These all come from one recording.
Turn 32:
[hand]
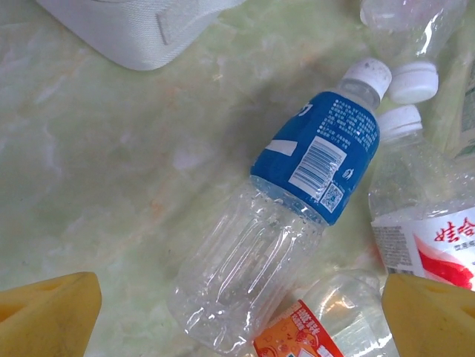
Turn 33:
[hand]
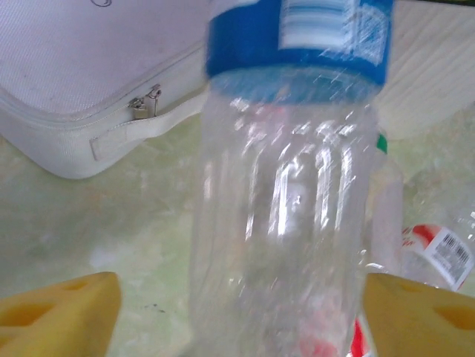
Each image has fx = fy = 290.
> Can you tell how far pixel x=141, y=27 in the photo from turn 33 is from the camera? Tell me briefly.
About 24.8cm.
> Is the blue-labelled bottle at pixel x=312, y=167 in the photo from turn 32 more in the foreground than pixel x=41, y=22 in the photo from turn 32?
Yes.
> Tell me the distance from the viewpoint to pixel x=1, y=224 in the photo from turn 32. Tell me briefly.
20.9cm, roughly.
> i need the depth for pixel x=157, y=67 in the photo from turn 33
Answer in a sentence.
The camera is 23.3cm from pixel x=157, y=67 in the photo from turn 33.
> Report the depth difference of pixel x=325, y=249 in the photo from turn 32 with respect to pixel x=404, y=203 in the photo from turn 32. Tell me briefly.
By about 4.2cm.
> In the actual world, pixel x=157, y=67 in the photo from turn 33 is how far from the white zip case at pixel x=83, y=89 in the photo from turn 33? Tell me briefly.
6.0cm or so.
